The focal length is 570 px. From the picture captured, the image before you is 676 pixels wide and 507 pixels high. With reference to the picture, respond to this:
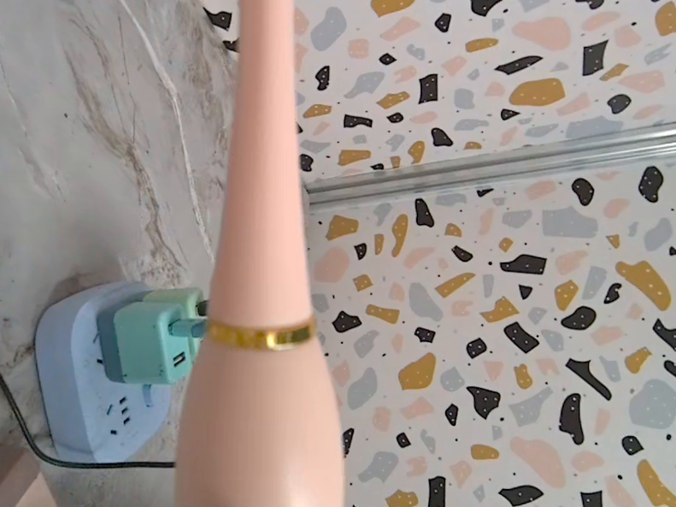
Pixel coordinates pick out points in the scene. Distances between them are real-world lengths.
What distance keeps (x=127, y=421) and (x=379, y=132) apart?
0.599 meters

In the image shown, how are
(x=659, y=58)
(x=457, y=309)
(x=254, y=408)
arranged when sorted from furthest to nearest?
(x=457, y=309) → (x=659, y=58) → (x=254, y=408)

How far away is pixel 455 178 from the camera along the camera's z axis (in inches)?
36.24

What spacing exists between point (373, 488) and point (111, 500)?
51.2 centimetres

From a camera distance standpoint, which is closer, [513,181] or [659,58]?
[659,58]

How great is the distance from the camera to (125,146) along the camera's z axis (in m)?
0.413

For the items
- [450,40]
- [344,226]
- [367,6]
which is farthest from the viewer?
[344,226]

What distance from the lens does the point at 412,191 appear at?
93.8 centimetres

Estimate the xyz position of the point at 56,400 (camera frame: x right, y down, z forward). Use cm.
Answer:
(-15.8, 7.8, 29.9)

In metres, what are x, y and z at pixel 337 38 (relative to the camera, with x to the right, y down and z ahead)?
(-0.007, -0.231, 0.682)

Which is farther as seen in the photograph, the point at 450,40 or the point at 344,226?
the point at 344,226

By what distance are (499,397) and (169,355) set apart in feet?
2.015

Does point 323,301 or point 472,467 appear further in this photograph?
point 323,301

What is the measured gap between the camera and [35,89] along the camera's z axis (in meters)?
0.323

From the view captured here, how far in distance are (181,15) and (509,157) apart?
54.9 centimetres

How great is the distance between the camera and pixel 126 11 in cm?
43.0

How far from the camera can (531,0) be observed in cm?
65.7

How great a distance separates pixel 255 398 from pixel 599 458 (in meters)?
0.821

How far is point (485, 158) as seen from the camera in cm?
90.8

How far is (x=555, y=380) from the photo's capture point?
82.1 cm

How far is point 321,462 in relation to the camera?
2.74 inches

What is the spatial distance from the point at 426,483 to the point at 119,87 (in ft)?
2.058

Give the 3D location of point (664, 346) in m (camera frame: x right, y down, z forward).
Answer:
(0.408, 0.114, 0.816)
